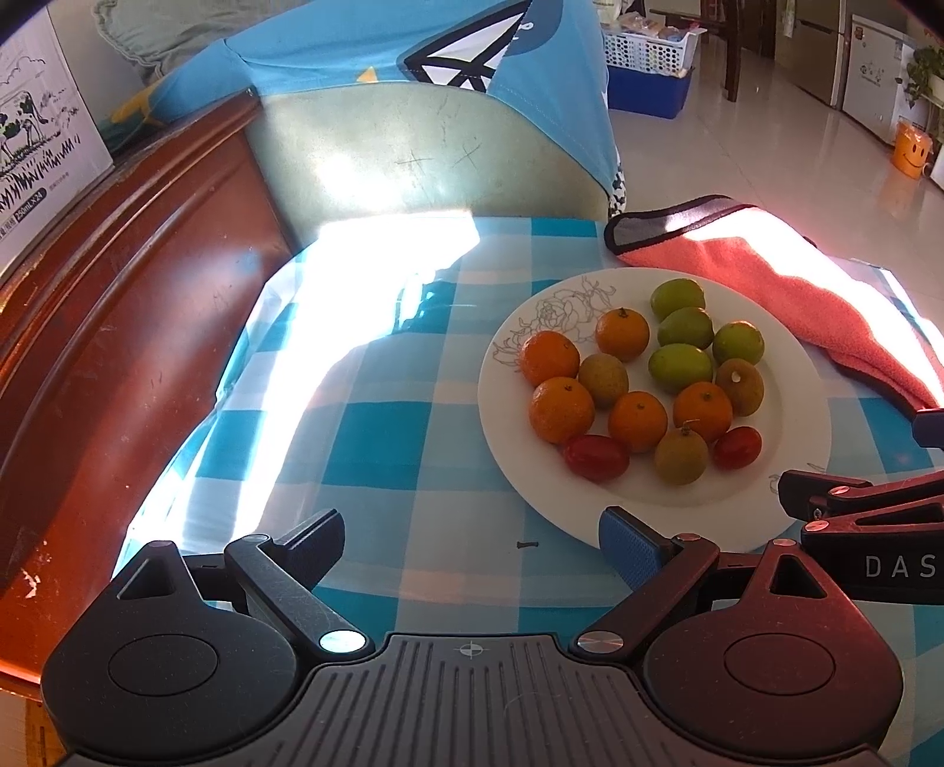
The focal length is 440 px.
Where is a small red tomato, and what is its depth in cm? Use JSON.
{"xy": [595, 456], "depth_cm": 19.6}
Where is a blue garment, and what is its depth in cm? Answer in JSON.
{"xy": [532, 54], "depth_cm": 24.3}
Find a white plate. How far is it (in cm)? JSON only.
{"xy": [736, 510], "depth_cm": 17.5}
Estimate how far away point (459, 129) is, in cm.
30.4
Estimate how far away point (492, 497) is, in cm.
21.4
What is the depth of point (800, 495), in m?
0.129
